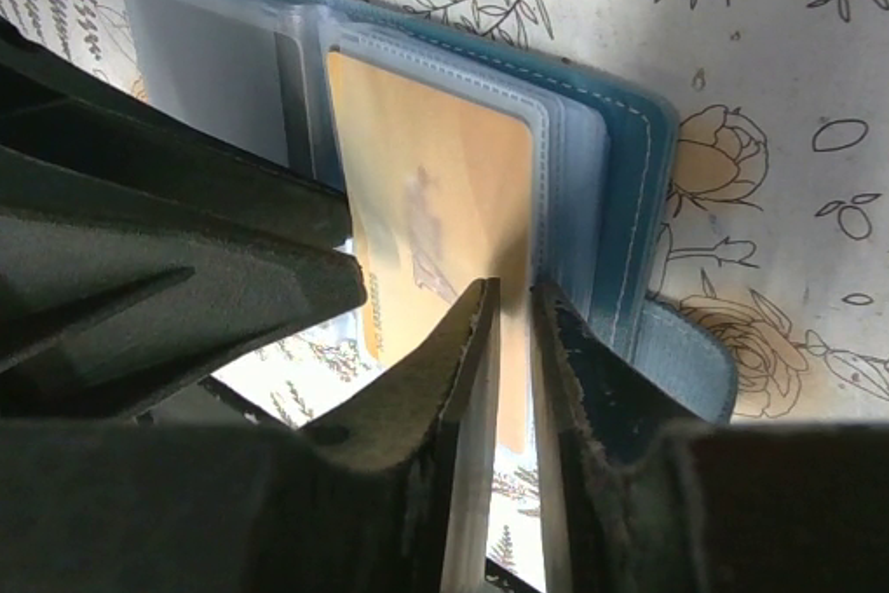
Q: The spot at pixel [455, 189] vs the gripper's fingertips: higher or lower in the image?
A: higher
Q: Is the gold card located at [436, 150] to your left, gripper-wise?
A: yes
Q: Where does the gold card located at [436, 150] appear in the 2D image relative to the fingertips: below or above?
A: above
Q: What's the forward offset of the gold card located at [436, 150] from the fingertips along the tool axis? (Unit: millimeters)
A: 21 millimeters
